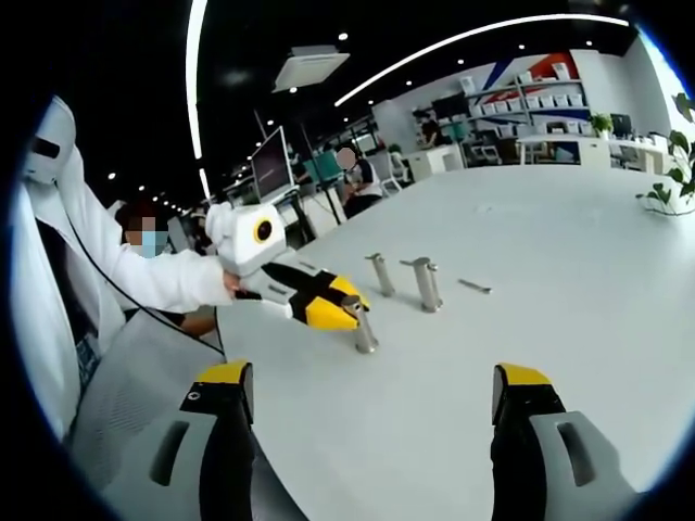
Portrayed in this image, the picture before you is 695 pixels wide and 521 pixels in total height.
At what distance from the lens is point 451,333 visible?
221 millimetres

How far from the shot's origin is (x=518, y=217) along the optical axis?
1.255ft

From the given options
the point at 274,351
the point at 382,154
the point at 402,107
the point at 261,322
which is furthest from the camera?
the point at 402,107

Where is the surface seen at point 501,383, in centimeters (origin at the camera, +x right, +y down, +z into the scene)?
(6.4, 5.4, 8.1)

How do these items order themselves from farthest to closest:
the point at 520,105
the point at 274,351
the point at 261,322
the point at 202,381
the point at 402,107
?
the point at 402,107
the point at 520,105
the point at 261,322
the point at 274,351
the point at 202,381

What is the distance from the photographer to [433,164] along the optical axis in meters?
3.190

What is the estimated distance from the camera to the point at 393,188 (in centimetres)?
263.0

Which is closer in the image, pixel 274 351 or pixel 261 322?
pixel 274 351

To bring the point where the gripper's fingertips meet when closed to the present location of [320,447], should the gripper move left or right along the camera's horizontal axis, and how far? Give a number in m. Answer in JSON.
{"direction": "left", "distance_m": 0.039}

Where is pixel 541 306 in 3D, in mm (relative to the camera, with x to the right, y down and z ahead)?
(196, 45, 192)

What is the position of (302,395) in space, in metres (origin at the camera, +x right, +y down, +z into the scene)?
(-0.063, 0.139, 0.212)

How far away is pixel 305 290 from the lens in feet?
0.744

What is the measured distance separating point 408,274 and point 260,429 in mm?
298

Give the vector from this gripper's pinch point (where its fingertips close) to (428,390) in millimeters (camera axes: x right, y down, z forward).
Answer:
(54, 47, 48)

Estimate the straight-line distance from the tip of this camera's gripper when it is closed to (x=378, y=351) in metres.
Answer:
0.118

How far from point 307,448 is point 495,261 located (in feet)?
1.080

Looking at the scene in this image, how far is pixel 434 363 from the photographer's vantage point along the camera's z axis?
0.647 ft

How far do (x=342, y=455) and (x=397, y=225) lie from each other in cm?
52.0

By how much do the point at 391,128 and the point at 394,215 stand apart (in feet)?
17.498

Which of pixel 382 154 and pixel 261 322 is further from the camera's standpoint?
pixel 382 154

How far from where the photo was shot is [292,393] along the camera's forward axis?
0.714 feet

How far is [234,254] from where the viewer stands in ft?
0.691

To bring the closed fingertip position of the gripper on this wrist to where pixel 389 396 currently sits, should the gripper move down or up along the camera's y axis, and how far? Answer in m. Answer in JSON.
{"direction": "down", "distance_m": 0.056}

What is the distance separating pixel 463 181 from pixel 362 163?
184.1 cm

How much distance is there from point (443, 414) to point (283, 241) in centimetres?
24.4

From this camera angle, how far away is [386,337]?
0.832 ft
